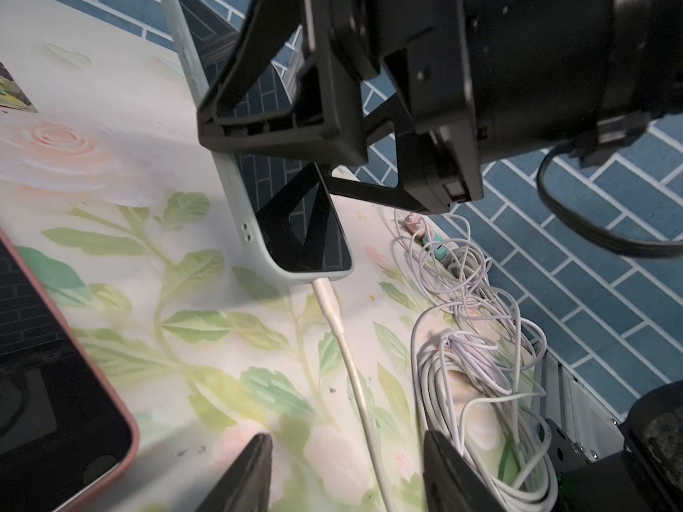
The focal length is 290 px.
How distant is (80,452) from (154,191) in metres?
0.172

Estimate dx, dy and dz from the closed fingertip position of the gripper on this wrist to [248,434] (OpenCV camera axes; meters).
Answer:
(-0.049, 0.029, 0.049)

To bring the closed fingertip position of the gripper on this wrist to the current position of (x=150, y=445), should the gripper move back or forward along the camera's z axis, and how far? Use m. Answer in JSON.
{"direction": "forward", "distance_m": 0.027}

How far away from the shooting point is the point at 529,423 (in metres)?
0.295

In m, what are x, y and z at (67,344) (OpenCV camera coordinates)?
(-0.115, 0.035, 0.121)

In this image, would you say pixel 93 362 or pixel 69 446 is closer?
pixel 69 446

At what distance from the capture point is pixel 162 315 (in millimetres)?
161

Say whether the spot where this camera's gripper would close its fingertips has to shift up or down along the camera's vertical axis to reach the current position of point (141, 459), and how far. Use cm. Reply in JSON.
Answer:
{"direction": "down", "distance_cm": 2.1}

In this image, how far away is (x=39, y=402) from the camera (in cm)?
10.4

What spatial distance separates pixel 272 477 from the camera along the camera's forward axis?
0.134 meters

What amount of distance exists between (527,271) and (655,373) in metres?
0.220

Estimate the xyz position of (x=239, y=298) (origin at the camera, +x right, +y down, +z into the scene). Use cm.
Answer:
(-7.0, 2.8, 19.7)

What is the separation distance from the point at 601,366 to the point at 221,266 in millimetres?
588

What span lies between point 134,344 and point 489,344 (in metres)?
0.299

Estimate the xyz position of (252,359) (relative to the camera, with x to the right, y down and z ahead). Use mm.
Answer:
(-53, 59, 171)

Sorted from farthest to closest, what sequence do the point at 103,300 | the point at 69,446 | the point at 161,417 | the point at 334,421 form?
the point at 334,421 > the point at 103,300 > the point at 161,417 > the point at 69,446

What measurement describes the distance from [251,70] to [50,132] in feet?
0.660

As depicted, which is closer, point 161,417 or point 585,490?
point 161,417

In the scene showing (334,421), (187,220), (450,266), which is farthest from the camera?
(450,266)

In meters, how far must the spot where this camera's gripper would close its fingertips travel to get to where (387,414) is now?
0.123

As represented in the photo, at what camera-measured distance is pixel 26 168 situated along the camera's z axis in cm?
18.0

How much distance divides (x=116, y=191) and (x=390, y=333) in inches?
9.45

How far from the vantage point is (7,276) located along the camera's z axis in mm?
127

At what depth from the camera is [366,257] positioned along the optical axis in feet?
1.135

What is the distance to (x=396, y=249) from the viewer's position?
0.414 m

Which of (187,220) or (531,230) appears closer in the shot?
(187,220)

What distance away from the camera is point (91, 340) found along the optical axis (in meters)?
0.134
